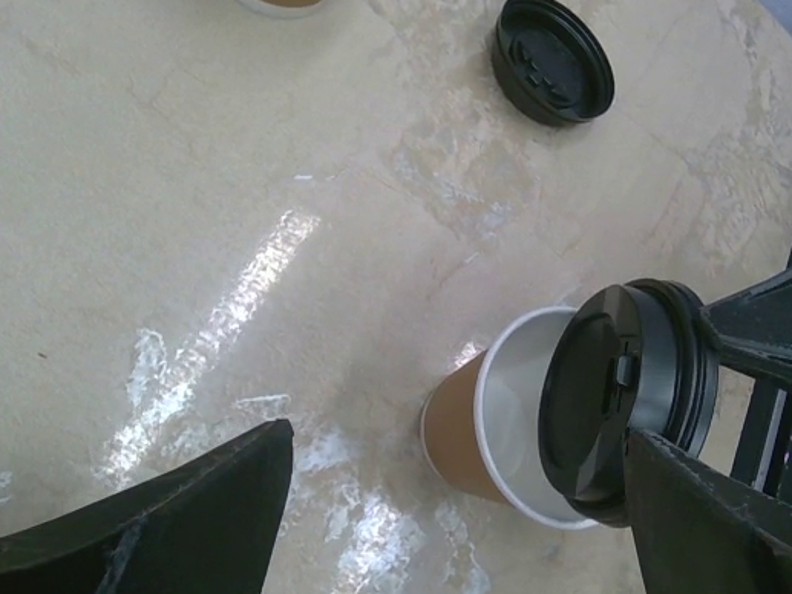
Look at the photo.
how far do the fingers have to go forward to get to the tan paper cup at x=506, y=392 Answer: 4.7 inches
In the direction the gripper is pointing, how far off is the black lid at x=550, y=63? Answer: 12.6 inches
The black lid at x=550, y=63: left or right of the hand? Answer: Right
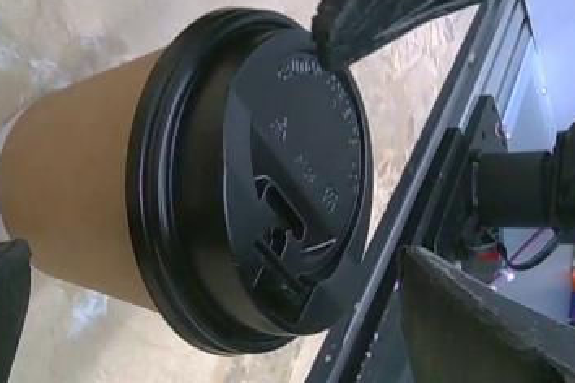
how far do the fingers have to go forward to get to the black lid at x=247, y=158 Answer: 0.5 inches
